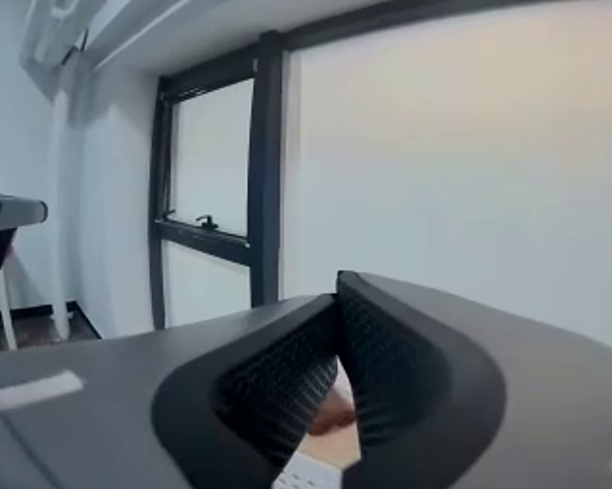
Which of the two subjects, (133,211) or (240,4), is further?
(133,211)

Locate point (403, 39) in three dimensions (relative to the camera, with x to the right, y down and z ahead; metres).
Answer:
(0.311, -0.646, 0.734)

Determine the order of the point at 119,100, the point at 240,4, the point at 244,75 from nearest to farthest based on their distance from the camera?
the point at 240,4 < the point at 244,75 < the point at 119,100

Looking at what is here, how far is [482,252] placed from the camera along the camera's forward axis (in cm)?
74.8

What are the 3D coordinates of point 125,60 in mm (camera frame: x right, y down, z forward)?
(-1023, -912, 1244)

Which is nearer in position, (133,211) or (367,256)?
(367,256)

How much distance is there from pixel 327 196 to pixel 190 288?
1014 mm

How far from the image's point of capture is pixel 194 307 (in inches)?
64.32

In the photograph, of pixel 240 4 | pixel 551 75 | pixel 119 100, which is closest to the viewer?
pixel 551 75

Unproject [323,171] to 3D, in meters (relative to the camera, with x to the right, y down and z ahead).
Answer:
(0.060, -0.257, 1.015)

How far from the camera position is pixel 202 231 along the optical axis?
4.719 feet

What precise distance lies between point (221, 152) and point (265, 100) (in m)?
0.414

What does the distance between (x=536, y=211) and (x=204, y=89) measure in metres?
1.478

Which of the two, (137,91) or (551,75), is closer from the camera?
(551,75)

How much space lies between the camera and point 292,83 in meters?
1.029

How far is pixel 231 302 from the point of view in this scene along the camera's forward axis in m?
1.411

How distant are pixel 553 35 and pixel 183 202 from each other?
179.2 cm

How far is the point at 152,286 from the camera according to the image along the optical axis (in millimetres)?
1764

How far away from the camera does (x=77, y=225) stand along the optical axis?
1.950m

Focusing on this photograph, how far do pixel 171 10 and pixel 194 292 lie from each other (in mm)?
1402

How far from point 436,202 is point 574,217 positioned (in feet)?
1.272

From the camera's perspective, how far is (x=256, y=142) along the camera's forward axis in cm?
105.3

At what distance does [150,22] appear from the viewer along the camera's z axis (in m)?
1.074
